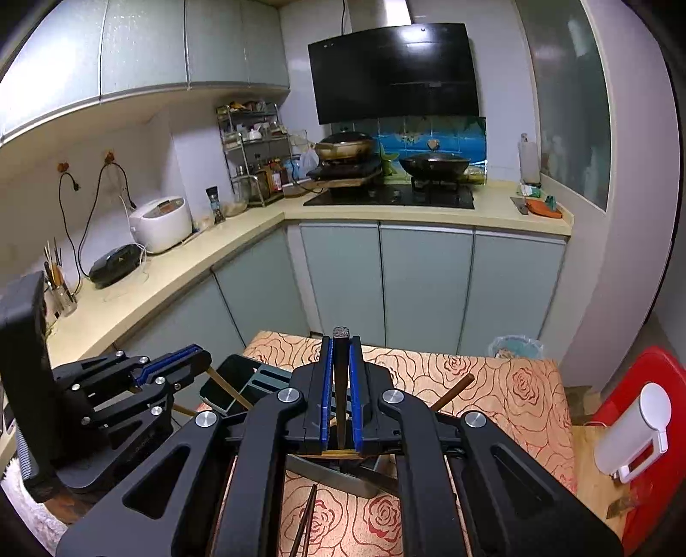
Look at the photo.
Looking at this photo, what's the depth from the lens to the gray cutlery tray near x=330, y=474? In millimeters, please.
The depth is 218mm.

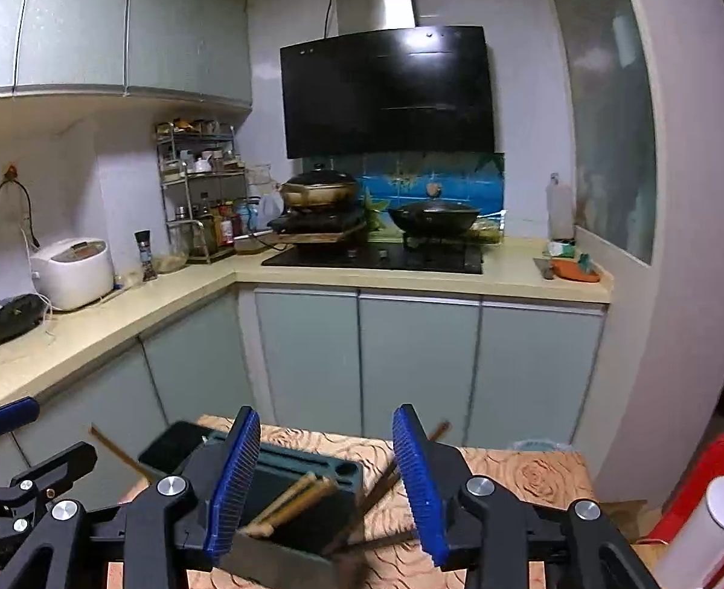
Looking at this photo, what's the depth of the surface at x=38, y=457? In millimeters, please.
The depth is 501mm.

